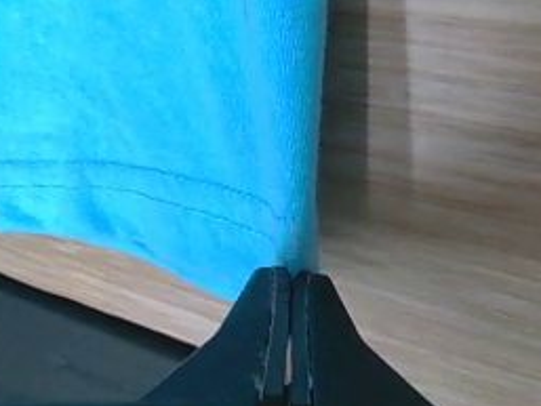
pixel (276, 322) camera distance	0.117 meters
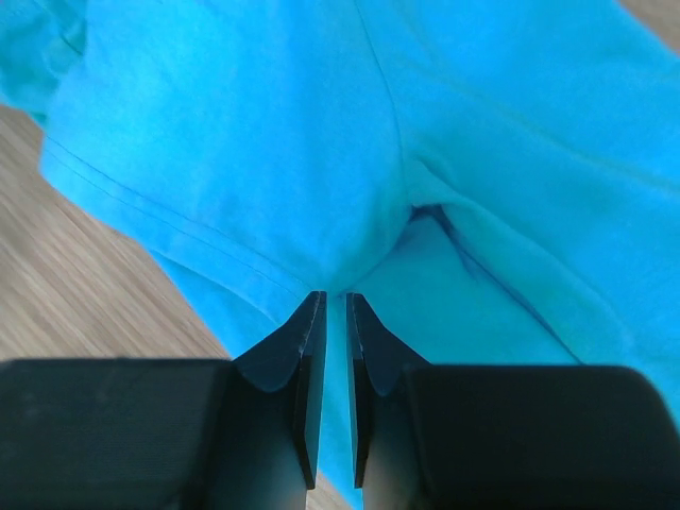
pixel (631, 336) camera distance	0.151 meters
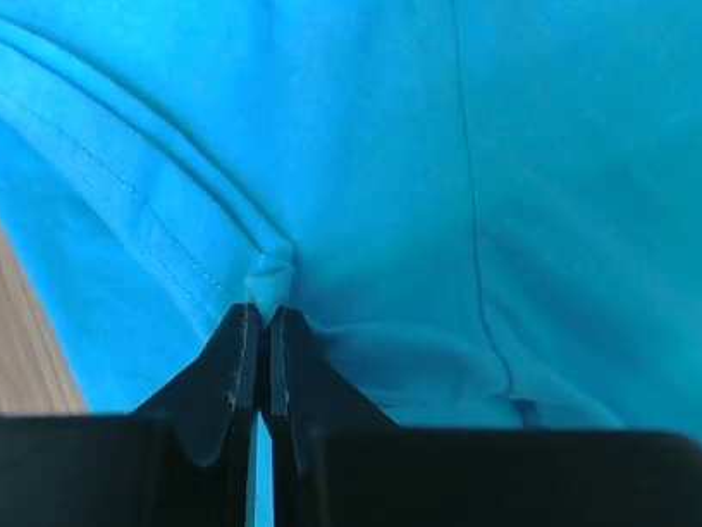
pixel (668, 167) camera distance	0.162 meters
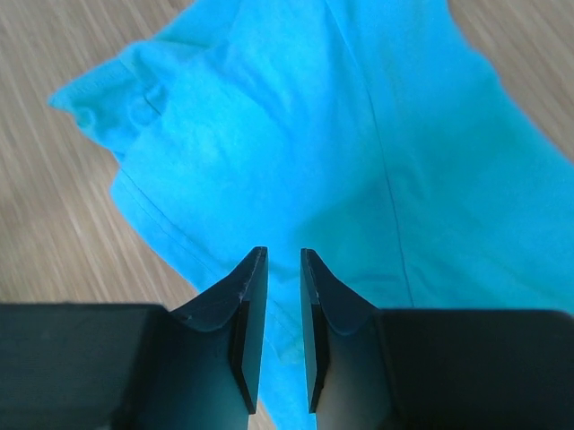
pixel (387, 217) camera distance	0.190 meters
